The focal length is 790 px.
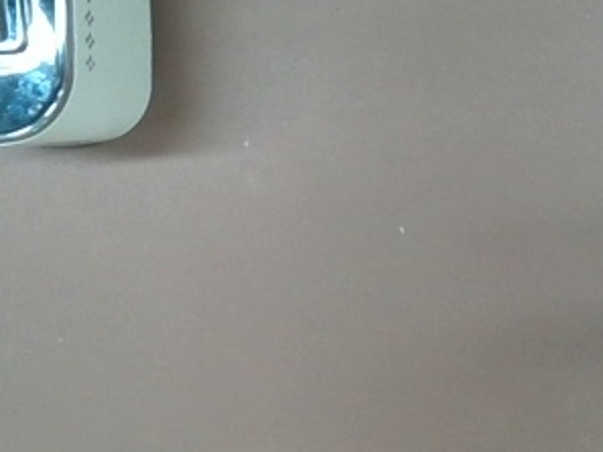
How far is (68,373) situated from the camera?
66.7 cm

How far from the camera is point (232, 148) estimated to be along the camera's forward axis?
2.069ft

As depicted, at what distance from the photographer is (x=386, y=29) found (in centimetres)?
60.7

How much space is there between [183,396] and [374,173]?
0.798 feet

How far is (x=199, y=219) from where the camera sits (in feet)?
2.10

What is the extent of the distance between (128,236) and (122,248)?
0.01 meters

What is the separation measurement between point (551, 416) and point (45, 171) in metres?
0.46

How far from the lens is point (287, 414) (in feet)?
2.13

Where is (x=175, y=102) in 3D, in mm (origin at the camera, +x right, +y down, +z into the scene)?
(-97, -96, 632)

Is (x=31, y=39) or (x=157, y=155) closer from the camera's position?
(x=31, y=39)

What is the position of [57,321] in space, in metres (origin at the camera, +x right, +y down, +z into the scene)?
(-0.200, 0.080, 0.663)

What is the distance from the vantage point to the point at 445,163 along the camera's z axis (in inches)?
24.10

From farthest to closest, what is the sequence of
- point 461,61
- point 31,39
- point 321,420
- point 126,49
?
point 321,420 > point 461,61 > point 126,49 > point 31,39

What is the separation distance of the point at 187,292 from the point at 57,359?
4.96 inches

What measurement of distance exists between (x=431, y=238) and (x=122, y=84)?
0.840 feet

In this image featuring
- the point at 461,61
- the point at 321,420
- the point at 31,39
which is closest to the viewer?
the point at 31,39

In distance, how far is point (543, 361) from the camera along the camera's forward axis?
0.62m

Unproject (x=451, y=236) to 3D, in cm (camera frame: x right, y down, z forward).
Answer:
(11.9, 0.8, 61.7)

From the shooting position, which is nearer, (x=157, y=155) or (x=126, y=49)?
(x=126, y=49)

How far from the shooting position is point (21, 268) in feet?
2.17

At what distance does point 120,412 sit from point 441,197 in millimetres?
321

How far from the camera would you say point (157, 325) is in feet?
2.14

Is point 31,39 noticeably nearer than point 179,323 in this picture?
Yes
